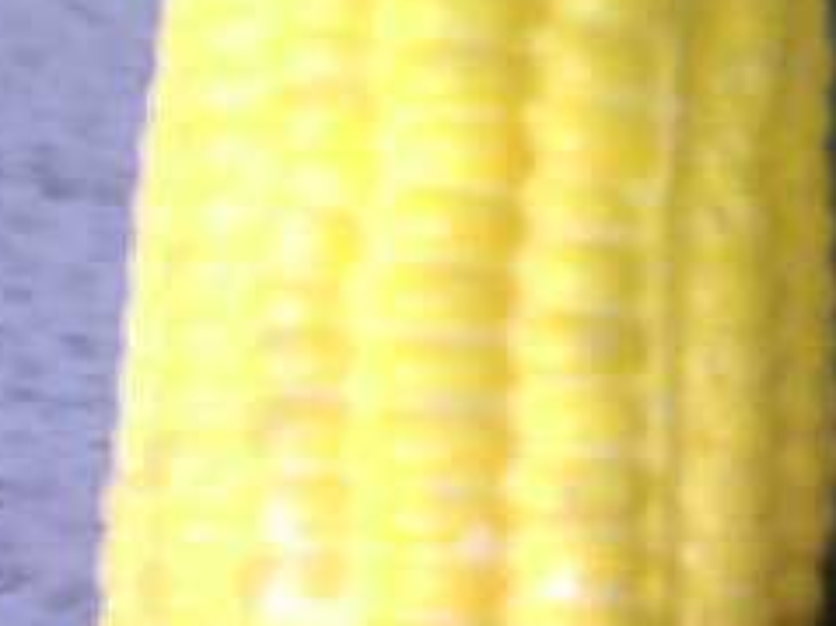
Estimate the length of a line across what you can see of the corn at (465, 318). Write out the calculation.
Real size ~ 4.4 cm
Edges: (127, 318), (834, 318)
Apparent size = 834 - 127 = 707 px
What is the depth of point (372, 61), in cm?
9.6
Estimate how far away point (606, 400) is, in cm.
9.3
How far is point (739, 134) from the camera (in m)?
0.10
